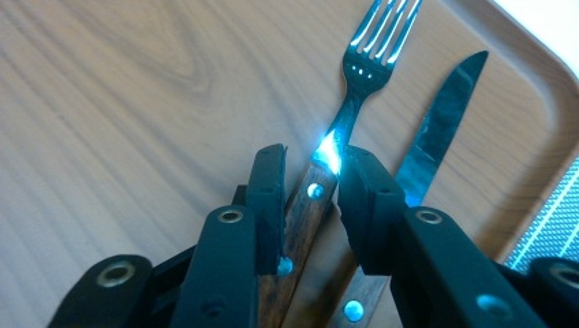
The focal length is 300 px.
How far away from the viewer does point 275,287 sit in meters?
0.085

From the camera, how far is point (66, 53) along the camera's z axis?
11.5 centimetres

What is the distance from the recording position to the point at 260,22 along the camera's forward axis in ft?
0.449

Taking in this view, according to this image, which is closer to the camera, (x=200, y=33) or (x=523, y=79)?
(x=200, y=33)

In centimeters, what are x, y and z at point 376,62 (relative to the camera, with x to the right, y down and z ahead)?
(4.1, -4.8, 13.8)

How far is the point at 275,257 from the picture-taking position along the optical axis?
0.076 metres

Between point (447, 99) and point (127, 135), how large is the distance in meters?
0.135

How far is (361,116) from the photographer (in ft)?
0.422

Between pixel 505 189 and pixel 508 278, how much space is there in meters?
0.080

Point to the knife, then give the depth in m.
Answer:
(436, 129), 0.127 m

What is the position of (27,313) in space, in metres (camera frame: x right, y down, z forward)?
(-0.076, 0.044, 0.086)

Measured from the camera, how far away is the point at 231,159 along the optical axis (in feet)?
0.369

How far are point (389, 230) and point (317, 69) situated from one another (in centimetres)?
8.5

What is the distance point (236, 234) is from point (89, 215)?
0.214 feet

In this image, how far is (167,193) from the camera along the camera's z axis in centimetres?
10.4

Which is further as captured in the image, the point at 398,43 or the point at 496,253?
the point at 398,43

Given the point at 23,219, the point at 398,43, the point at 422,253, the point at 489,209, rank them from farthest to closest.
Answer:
the point at 398,43 → the point at 489,209 → the point at 23,219 → the point at 422,253

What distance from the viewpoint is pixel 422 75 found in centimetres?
14.2
